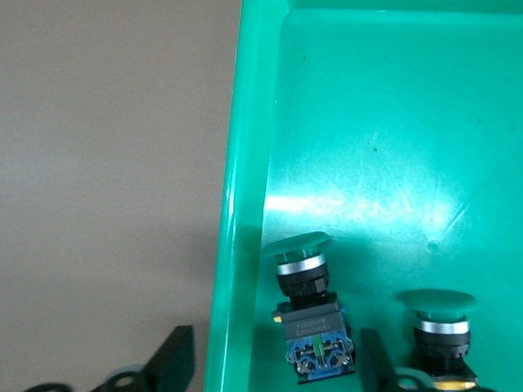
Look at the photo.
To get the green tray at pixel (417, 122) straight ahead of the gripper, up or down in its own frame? Move up.
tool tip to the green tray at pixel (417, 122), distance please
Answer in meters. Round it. About 0.15 m straight-line.
